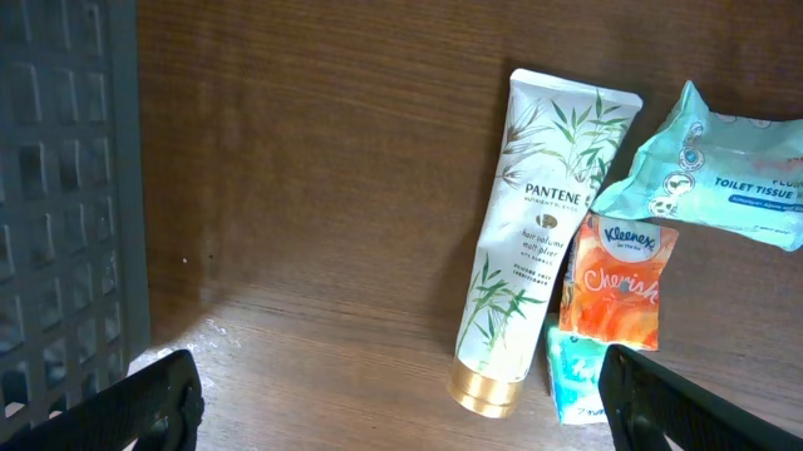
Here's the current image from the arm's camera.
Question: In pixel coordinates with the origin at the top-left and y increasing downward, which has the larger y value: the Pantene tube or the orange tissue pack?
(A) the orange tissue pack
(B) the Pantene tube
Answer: (A)

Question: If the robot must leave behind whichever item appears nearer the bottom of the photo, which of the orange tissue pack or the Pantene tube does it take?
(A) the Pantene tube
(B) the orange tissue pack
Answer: (A)

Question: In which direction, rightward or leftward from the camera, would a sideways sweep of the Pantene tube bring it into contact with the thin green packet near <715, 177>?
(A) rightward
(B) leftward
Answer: (A)

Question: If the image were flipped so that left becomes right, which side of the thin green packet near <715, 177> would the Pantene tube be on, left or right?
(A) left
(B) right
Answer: (B)

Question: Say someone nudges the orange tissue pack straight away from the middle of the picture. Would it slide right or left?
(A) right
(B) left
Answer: (A)

